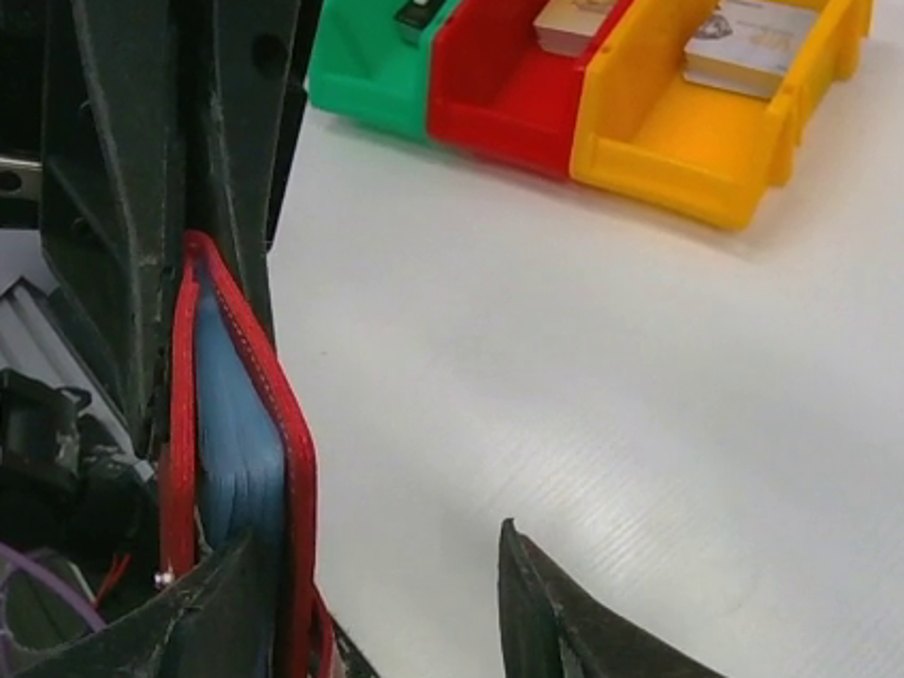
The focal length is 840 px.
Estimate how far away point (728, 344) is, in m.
0.485
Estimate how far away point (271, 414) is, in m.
0.139
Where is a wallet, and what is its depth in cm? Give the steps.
Location: (227, 489)
Edges: (161, 523), (317, 499)
Apparent size = √((317 - 161)² + (523 - 499)²) = 158 px
Actual size ≈ 2.7 cm
Depth = focal length × actual size / apparent size = 840 × 2.7 / 158 = 14.4 cm
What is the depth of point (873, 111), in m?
0.513
